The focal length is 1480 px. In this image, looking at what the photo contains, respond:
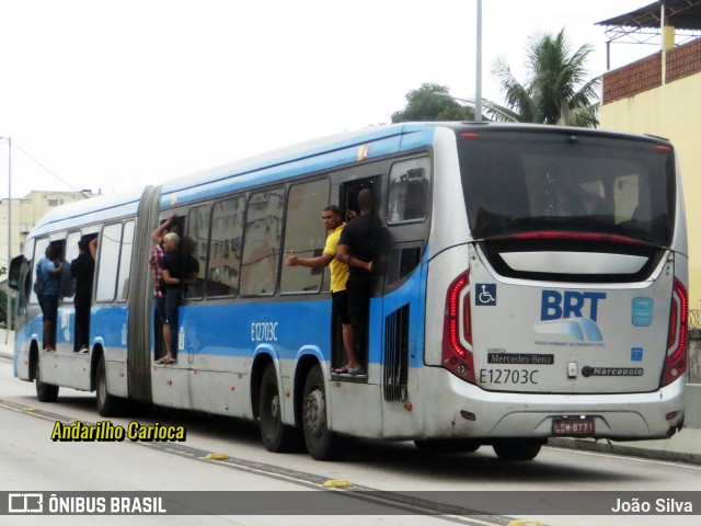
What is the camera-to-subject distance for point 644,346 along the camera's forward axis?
44.0 feet

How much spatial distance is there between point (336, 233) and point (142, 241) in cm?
707

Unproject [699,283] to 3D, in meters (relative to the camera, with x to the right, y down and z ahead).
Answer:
(7.39, 0.43, 31.39)

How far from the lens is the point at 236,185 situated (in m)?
17.6

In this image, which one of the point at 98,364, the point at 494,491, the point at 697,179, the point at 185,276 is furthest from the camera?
the point at 697,179

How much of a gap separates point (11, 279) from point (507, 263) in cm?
1693

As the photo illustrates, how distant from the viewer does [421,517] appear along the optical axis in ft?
35.1

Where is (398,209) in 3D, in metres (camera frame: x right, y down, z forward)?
(0.44, -0.49, 13.68)

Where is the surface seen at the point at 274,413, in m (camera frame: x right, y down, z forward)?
(-0.83, 1.65, 16.22)

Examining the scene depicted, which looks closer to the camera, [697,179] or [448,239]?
[448,239]

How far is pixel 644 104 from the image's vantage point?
34000 mm

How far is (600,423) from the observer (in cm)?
1313

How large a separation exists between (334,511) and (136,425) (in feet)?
30.9

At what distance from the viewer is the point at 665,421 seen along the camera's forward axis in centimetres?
1343

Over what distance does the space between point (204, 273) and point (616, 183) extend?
6557 mm

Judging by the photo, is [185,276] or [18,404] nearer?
[185,276]

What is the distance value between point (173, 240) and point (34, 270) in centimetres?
743

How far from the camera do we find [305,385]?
1540cm

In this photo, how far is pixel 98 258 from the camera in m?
23.1

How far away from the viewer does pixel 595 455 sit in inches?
656

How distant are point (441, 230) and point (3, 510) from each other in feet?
14.3

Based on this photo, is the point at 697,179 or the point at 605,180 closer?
the point at 605,180

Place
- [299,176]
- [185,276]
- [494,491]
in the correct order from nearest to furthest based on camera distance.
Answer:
[494,491] → [299,176] → [185,276]
